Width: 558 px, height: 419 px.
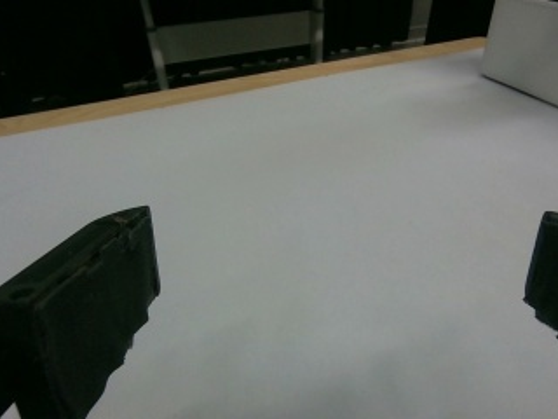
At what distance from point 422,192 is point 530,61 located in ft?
0.823

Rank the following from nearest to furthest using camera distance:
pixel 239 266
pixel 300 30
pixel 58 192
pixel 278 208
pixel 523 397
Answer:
pixel 523 397, pixel 239 266, pixel 278 208, pixel 58 192, pixel 300 30

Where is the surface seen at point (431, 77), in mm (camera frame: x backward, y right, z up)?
(-459, 191, 165)

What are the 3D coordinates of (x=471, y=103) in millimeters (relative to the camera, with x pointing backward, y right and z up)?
(-396, 210, 115)

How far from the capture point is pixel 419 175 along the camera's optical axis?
0.294 metres

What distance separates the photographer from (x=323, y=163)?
1.022ft

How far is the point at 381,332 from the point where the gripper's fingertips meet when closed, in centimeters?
9.8

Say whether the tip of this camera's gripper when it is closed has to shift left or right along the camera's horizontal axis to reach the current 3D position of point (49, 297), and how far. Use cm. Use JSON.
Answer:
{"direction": "left", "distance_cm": 5.2}

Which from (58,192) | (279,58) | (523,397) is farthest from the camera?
(279,58)

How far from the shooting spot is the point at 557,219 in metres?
0.076

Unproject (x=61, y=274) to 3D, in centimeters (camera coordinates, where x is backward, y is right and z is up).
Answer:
(-6.3, -3.5, -1.1)

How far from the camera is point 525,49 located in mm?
390

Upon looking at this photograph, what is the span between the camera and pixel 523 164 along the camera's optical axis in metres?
0.301

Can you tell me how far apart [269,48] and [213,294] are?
178.0cm

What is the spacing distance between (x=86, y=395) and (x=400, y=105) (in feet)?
1.288

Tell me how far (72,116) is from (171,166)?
0.202 meters

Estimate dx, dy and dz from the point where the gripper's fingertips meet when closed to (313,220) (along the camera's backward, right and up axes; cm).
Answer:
(-14.3, 0.5, 0.0)

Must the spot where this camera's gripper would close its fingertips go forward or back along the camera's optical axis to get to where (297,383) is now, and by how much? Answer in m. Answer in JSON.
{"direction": "forward", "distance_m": 0.057}

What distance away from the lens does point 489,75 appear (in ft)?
1.465

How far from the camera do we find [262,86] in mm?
501

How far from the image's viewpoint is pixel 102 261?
71mm

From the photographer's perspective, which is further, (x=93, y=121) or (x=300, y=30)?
(x=300, y=30)

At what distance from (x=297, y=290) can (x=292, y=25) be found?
1.802 metres

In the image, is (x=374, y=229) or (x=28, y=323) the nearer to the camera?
(x=28, y=323)

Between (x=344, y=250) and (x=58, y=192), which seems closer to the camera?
(x=344, y=250)

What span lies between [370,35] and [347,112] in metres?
2.452

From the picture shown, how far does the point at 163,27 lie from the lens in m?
1.572
